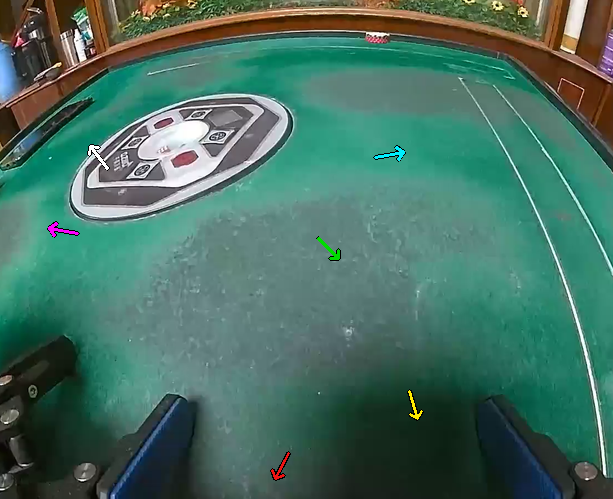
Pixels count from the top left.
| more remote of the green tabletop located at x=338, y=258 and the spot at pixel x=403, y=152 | spot at pixel x=403, y=152 |
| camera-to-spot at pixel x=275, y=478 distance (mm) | 91 |
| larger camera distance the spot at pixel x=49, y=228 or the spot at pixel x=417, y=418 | spot at pixel x=49, y=228 |
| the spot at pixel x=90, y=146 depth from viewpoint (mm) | 286 |
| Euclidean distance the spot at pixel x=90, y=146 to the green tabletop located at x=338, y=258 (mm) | 295 |
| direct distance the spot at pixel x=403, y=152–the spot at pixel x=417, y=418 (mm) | 172 |
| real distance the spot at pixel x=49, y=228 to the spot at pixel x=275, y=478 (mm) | 230 |
